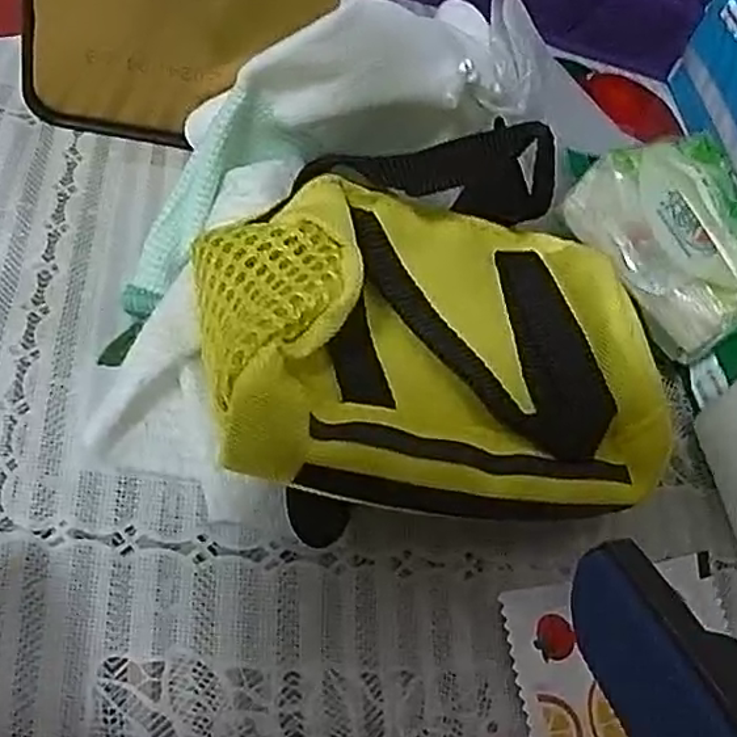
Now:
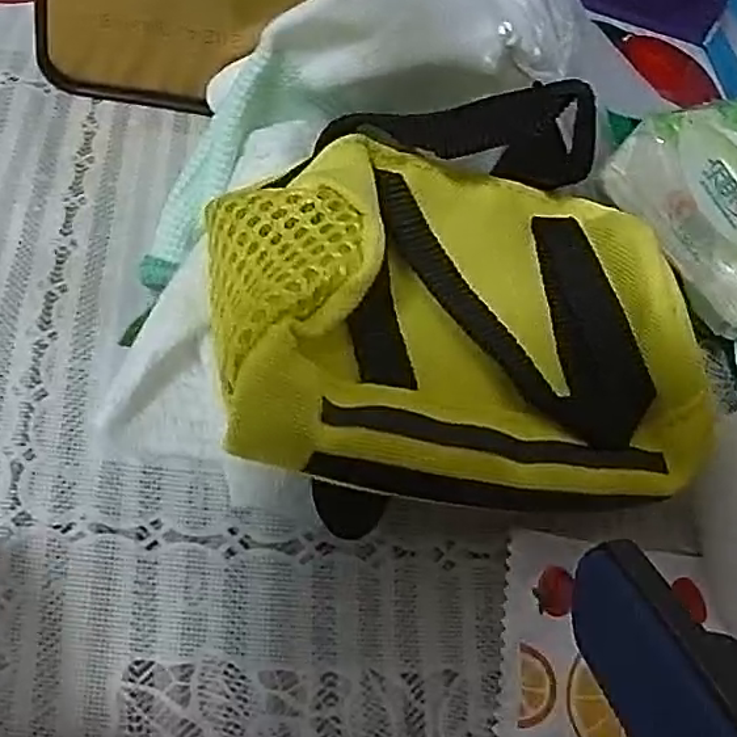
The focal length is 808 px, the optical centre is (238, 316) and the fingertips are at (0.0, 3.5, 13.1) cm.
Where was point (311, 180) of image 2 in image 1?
[292, 215]
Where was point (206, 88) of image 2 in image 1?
[184, 123]
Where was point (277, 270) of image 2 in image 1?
[265, 298]
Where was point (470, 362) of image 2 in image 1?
[442, 383]
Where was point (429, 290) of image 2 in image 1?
[402, 318]
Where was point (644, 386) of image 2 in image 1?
[606, 404]
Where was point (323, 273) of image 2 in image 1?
[308, 299]
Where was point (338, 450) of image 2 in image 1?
[327, 462]
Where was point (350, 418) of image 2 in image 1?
[336, 434]
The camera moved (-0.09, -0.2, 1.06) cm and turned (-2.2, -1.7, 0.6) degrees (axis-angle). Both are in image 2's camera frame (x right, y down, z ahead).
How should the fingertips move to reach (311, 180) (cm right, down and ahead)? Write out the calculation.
Match in image 1: (292, 215)
Lens distortion: small
Without the rotation = (292, 215) rotated by (2.2, 1.7, -0.6) degrees = (315, 182)
Shift in x = 315 - 311 = 4 px, too small to triangulate
Depth: about 14.6 cm
Right of the camera = (x - centre x) * depth / focal length = (311 - 238) * 14.6 / 808 = 1.3 cm
Down from the camera = (y - centre y) * depth / focal length = (180 - 316) * 14.6 / 808 = -2.5 cm
Offset = (right, down, depth) - fingertips = (1.3, -2.5, 14.6) - (0.0, 3.5, 13.1) = (1.3, -6.0, 1.5) cm
If I closed now, would that point be between the fingertips? no
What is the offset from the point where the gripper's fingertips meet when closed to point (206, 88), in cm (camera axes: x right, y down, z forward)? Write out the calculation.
Match in image 1: (184, 123)
Lens distortion: small
Without the rotation = (184, 123) rotated by (2.2, 1.7, -0.6) degrees = (205, 91)
Shift in y = 91 - 88 = 3 px, too small to triangulate
Depth: about 20.2 cm
Right of the camera: about -0.8 cm
Down from the camera: about -5.9 cm
Offset = (right, down, depth) - fingertips = (-0.8, -5.9, 20.2) - (0.0, 3.5, 13.1) = (-0.8, -9.4, 7.1) cm
If I closed now, would that point be between the fingertips? no
